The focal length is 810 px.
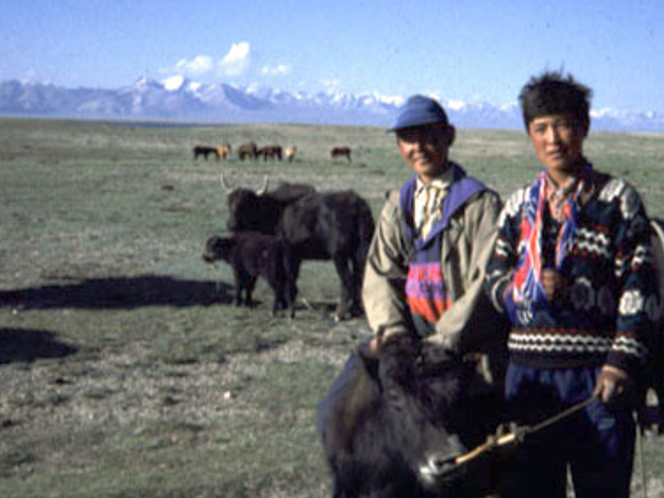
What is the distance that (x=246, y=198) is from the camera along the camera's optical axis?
522 inches

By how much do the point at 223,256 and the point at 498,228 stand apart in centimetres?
837

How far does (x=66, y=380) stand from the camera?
7.89 meters

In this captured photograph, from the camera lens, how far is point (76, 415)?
277 inches

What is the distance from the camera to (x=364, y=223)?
1098 centimetres

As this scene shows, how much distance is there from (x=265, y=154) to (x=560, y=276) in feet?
137

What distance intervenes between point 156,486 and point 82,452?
3.82 feet

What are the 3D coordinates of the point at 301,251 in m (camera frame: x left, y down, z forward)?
(0.42, 0.04, 11.07)

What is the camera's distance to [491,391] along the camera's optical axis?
3.33m

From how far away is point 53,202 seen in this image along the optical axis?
855 inches

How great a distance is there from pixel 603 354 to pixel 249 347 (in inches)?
249

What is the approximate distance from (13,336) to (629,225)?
790 centimetres

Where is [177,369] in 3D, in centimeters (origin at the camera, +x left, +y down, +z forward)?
(160, 126, 835)

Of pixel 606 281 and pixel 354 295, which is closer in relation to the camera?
pixel 606 281

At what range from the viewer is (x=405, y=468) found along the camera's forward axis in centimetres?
336

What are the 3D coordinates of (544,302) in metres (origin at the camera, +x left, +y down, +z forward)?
(-0.85, 0.22, 3.23)

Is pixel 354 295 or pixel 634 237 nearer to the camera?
pixel 634 237

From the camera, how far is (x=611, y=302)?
318 centimetres

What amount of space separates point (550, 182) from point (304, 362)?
5.65m

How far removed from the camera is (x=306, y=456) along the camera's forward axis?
6.05 meters

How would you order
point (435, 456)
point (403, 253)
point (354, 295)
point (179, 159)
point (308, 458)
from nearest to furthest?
point (435, 456), point (403, 253), point (308, 458), point (354, 295), point (179, 159)

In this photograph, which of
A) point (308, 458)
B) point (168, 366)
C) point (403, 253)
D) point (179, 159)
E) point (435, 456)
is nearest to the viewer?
point (435, 456)

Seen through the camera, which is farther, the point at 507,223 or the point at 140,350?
the point at 140,350
